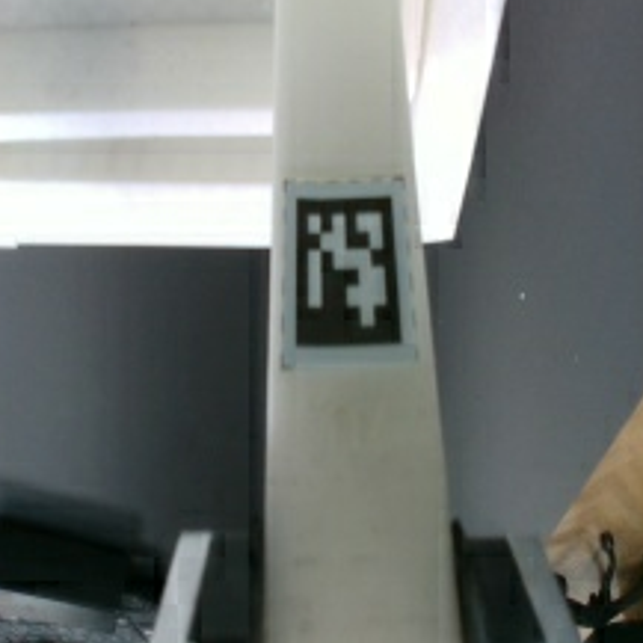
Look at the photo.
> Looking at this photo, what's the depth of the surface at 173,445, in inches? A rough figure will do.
13 in
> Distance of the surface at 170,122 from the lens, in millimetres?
156 mm
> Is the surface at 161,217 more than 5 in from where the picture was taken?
yes
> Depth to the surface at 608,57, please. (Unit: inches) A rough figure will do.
7 in
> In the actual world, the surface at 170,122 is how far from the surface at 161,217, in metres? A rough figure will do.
0.03 m
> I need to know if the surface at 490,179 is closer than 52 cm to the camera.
yes
